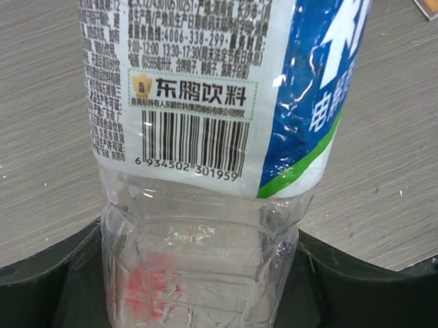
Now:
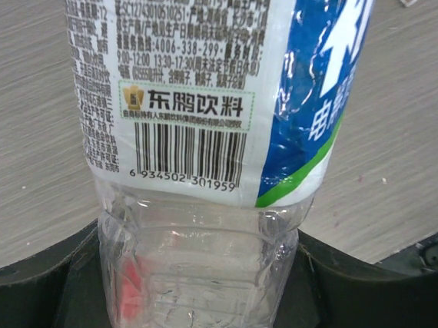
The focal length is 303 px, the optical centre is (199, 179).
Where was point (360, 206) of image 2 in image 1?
[376, 217]
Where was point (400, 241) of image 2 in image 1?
[416, 255]
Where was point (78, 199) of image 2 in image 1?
[97, 198]
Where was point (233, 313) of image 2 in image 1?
moved
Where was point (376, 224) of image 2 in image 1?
[391, 236]
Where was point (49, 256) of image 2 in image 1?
on the gripper
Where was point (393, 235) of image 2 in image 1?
[408, 248]
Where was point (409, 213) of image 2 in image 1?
[426, 227]
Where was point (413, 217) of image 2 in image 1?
[430, 231]
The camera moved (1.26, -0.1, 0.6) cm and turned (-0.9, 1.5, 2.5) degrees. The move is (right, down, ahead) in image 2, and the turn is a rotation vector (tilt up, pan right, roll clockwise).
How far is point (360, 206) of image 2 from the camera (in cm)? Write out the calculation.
Same point in image 1: (376, 217)
Lens distortion: small
With the camera's turn undone = (376, 217) rotated by (0.9, -1.5, -2.5) degrees = (367, 204)
Shift in x = 367 - 360 = 7 px, too small to triangulate
Depth by eye ≈ 41.6 cm
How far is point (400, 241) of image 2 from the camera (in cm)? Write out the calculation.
Same point in image 1: (416, 255)
Lens distortion: small
With the camera's turn undone = (416, 255) rotated by (0.9, -1.5, -2.5) degrees = (406, 239)
Shift in x = 406 - 400 = 6 px, too small to triangulate
Depth by eye ≈ 41.6 cm
